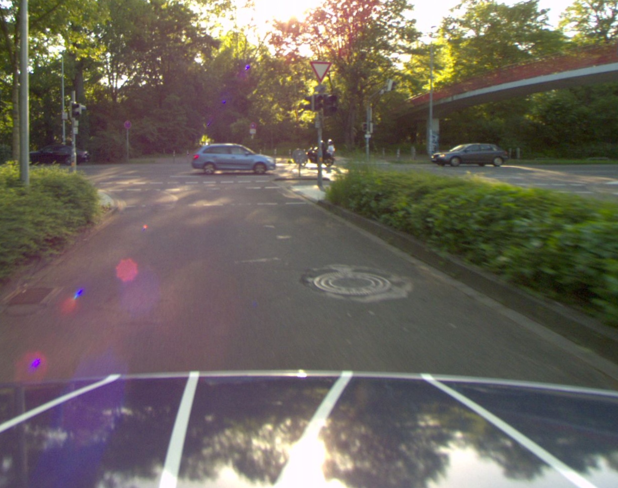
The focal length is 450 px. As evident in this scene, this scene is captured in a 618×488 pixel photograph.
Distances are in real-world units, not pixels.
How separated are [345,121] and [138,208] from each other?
37.4 metres

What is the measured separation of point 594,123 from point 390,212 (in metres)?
40.6

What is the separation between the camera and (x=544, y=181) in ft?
76.9

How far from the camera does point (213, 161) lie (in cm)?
2134

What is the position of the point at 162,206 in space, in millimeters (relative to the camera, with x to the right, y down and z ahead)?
(-3966, -902, 11742)

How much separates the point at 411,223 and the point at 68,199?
5.58m

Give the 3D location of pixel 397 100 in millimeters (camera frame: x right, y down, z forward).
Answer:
(9005, -15119, 49593)

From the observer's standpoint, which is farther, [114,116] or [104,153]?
[114,116]

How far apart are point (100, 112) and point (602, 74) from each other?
36866 mm

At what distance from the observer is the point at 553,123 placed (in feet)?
138

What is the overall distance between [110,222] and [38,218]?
11.4 ft

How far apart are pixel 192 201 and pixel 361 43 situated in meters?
33.1

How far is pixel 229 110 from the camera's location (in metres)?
55.6

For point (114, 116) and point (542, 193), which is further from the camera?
point (114, 116)

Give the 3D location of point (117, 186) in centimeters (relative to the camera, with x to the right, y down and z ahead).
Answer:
(-754, -208, 1665)

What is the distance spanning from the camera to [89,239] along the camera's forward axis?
7.74m

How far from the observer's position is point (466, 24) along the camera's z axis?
2253 inches

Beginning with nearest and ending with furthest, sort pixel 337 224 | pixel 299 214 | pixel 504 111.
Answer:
pixel 337 224 < pixel 299 214 < pixel 504 111

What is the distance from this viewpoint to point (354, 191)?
958 cm

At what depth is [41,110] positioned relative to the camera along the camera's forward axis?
118ft

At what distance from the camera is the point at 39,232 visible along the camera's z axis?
210 inches

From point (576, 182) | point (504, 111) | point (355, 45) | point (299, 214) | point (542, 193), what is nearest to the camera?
point (299, 214)

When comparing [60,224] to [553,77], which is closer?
[60,224]
